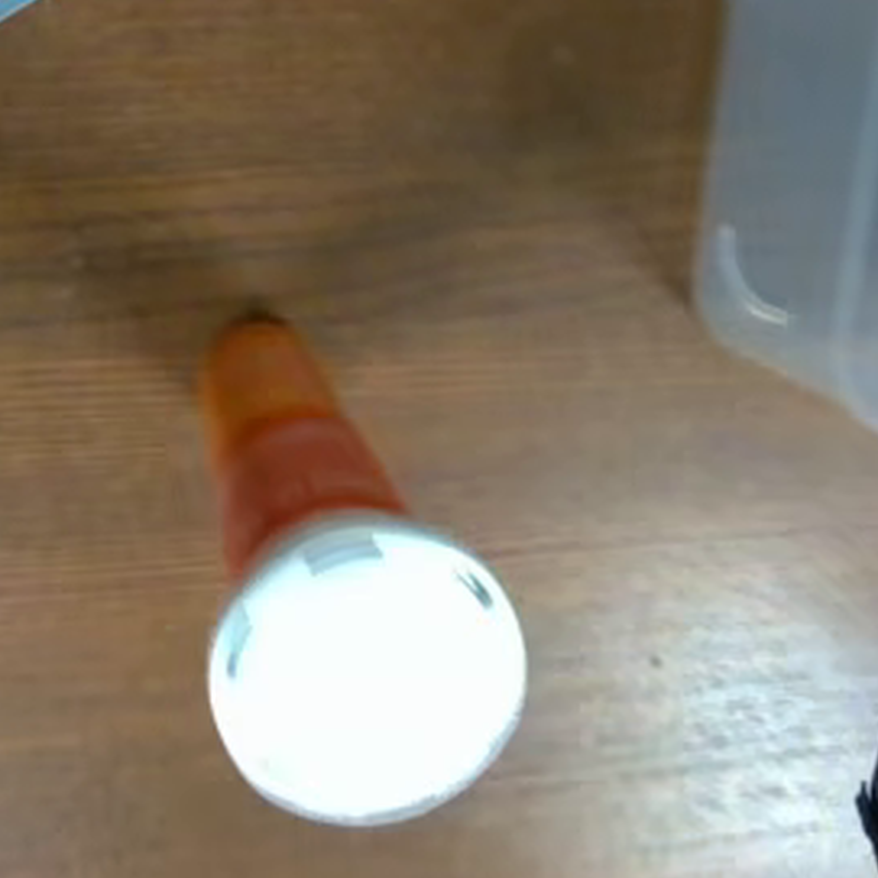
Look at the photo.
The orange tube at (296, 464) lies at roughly 142 millimetres from the camera.
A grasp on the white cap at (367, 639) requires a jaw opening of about 34 millimetres.
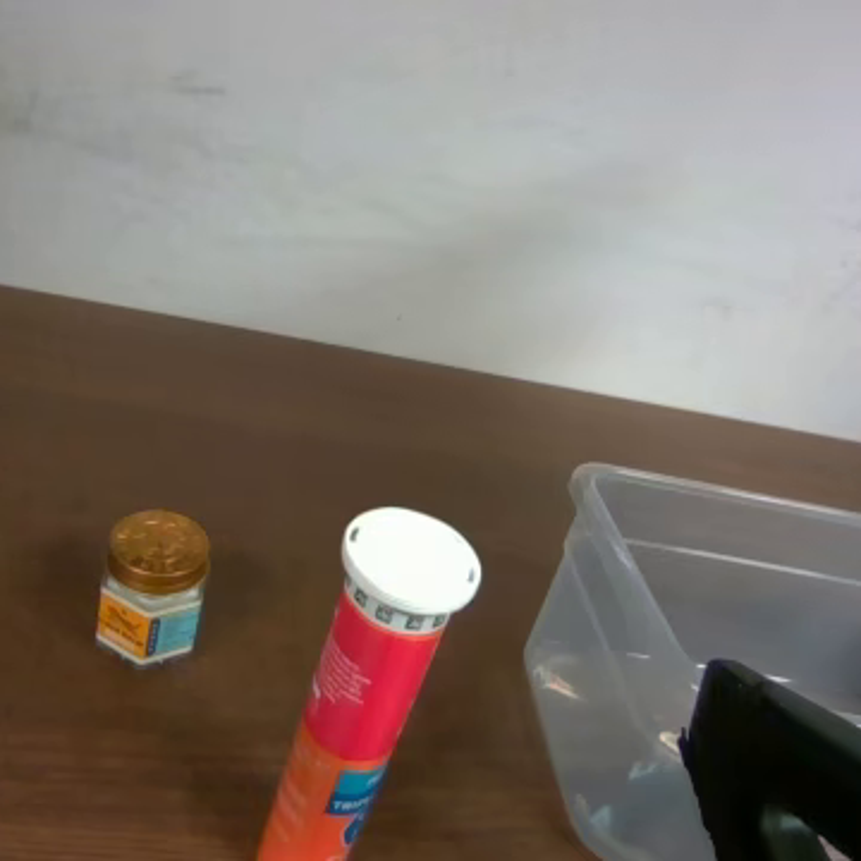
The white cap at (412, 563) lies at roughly 181 millimetres from the camera.
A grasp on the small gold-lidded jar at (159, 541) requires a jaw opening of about 38 millimetres.
